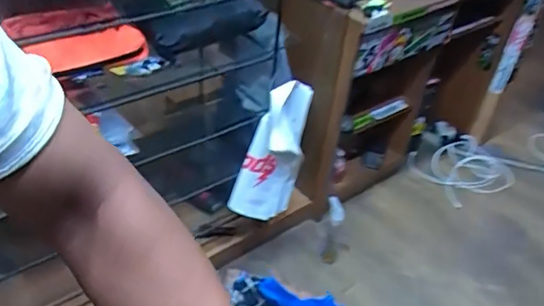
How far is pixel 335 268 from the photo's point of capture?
1687 millimetres

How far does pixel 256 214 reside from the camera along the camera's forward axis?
1453mm

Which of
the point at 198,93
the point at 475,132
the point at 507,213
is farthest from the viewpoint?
the point at 475,132

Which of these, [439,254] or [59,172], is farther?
[439,254]

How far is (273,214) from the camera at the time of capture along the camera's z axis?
58.03 inches

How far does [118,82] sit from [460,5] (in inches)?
41.80

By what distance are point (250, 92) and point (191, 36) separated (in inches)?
10.82

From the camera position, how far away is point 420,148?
83.04 inches

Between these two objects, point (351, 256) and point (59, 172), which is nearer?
point (59, 172)

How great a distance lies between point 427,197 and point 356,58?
2.387 ft

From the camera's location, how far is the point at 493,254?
5.857 feet

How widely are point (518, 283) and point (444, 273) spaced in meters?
0.24

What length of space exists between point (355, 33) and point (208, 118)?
1.879ft

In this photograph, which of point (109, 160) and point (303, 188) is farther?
point (303, 188)

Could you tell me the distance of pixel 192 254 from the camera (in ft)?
1.28

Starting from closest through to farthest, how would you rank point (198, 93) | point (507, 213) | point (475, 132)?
point (198, 93), point (507, 213), point (475, 132)

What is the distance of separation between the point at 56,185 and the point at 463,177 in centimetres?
193.2

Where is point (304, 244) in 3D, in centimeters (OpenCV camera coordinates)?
(10.8, 30.2, 173.1)

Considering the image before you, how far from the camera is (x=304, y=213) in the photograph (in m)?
1.80

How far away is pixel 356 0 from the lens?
1.39 m

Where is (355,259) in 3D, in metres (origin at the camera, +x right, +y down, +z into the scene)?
(0.272, 0.351, 1.720)

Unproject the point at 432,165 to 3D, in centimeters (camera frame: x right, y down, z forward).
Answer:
(65.1, 5.0, 213.2)

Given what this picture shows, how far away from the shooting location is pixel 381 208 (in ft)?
6.19
